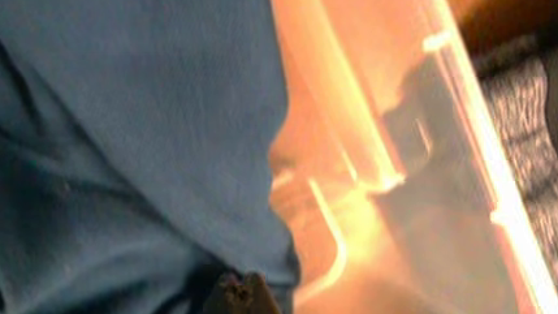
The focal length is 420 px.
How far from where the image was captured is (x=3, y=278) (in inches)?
5.46

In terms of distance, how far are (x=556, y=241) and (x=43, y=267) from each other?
0.267m

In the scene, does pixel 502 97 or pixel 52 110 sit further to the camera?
pixel 502 97

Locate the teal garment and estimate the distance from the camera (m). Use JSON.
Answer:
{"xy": [25, 106], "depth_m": 0.143}

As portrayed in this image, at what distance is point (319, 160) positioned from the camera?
0.249 metres

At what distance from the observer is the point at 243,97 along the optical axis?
14.7cm

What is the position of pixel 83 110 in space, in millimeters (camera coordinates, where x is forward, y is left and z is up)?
(140, 67, 16)

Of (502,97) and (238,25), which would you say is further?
(502,97)

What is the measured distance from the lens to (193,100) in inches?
5.67

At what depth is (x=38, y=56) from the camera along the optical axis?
135mm

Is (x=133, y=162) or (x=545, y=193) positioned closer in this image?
(x=133, y=162)

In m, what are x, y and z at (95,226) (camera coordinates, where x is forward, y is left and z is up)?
(0.147, 0.066, -0.025)

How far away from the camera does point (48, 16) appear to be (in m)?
0.133

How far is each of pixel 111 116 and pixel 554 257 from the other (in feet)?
0.841

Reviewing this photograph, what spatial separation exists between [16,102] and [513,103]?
0.784 feet

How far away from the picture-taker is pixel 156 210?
15.1cm

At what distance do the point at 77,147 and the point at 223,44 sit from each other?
2.52 inches

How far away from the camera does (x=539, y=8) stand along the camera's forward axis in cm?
27.4
